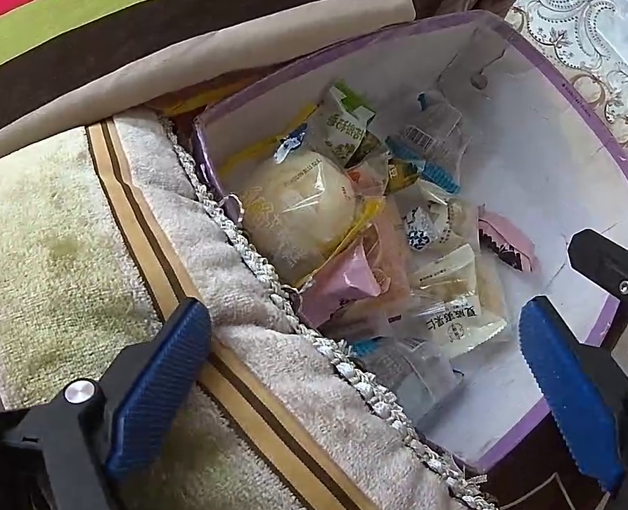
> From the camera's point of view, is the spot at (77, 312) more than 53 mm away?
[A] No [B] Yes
[B] Yes
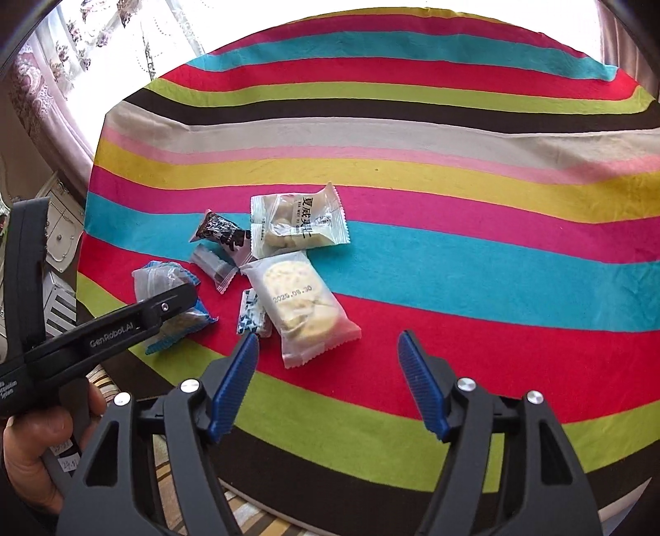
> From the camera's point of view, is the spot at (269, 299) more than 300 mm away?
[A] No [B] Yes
[A] No
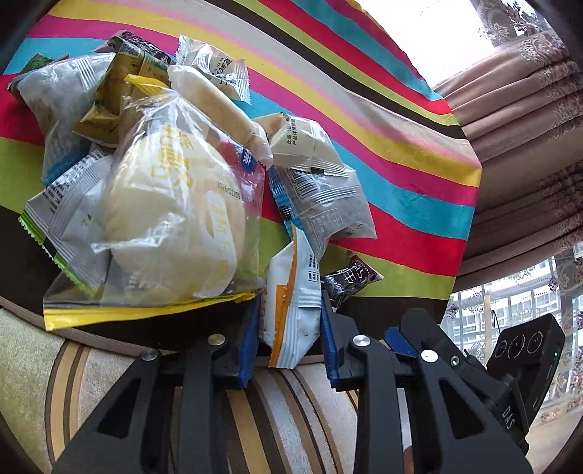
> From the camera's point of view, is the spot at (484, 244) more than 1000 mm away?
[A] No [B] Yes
[A] No
